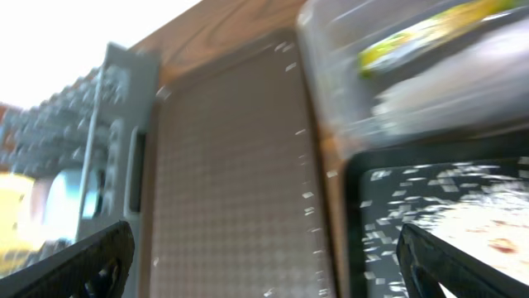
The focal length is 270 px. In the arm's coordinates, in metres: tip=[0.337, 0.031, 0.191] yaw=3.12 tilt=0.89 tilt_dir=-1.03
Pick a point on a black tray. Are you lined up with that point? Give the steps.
Black tray: pixel (498, 150)
Going straight down, the gripper lands at: (376, 235)
Error right in the picture ≈ 0.102 m
Error up in the picture ≈ 0.067 m
Picture right, in the arm's axes = (cos(yaw), sin(yaw)) = (cos(3.12), sin(3.12)) = (-1.000, 0.022)
Picture up, in the arm's axes = (-sin(yaw), cos(yaw)) = (-0.022, -1.000)
Move = error right * picture right + error up * picture up = 0.102 * (-1.000, 0.022) + 0.067 * (-0.022, -1.000) = (-0.103, -0.065) m
Target = tip + move = (0.337, 0.031) + (-0.103, -0.065) = (0.234, -0.034) m
Distance to move = sqrt((-0.103)^2 + (-0.065)^2) = 0.122 m
Lined up (within 0.02 m)? 0.122 >= 0.02, so no
